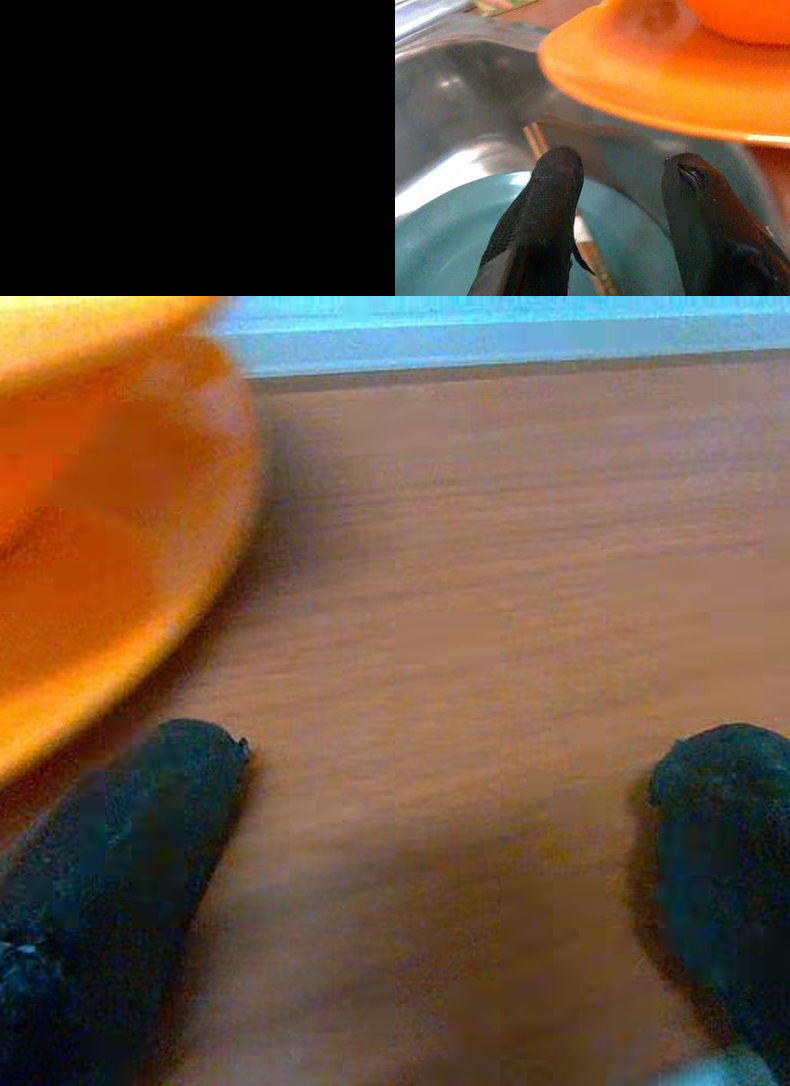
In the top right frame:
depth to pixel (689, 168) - 8.5 cm
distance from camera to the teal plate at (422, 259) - 22.6 cm
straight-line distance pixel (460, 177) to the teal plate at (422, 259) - 12.5 cm
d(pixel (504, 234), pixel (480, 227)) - 20.5 cm
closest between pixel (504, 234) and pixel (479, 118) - pixel (504, 234)
